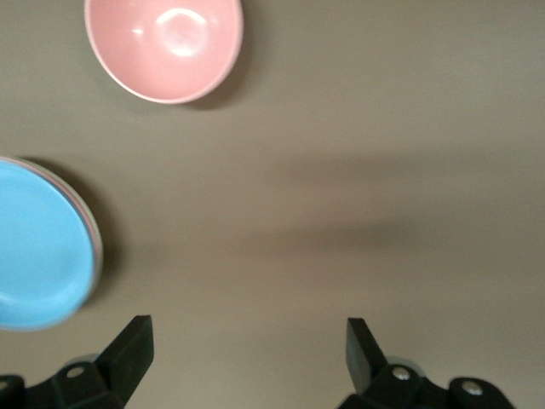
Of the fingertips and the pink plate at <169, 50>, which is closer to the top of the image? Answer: The pink plate at <169, 50>.
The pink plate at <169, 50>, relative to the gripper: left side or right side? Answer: Left.
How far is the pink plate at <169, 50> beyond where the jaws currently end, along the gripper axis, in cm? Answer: Approx. 20.2 centimeters.
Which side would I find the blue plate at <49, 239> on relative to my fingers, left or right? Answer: Left.
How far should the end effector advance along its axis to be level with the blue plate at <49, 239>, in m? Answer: Approx. 0.231 meters.
